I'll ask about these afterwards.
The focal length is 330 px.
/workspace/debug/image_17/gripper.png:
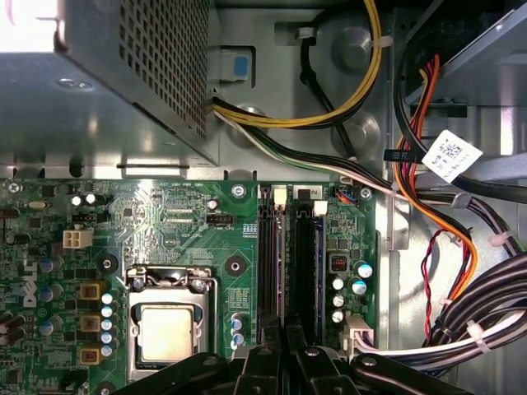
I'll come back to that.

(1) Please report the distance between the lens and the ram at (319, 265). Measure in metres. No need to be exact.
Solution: 0.16 metres
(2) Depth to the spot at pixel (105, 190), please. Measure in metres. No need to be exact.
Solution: 0.19 metres
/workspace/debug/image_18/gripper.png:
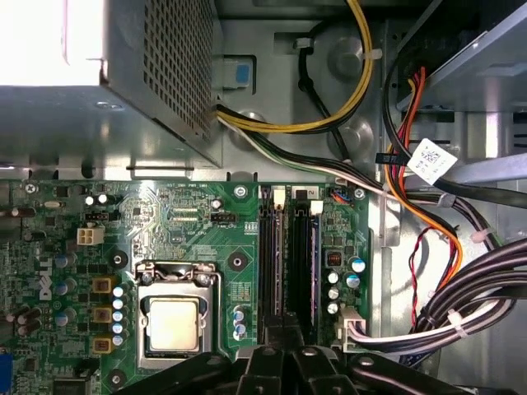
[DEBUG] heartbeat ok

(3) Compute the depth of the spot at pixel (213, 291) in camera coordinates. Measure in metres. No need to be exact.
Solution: 0.20 metres
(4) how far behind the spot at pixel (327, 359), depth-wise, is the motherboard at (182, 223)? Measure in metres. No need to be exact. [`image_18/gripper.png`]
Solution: 0.10 metres
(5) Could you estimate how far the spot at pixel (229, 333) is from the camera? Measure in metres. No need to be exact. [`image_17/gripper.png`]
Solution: 0.19 metres
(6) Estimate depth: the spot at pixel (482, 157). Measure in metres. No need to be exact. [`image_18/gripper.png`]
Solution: 0.20 metres
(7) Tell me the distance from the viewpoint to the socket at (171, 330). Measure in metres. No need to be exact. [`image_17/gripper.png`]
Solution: 0.18 metres
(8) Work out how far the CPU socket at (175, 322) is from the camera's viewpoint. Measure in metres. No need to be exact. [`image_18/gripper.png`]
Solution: 0.20 metres
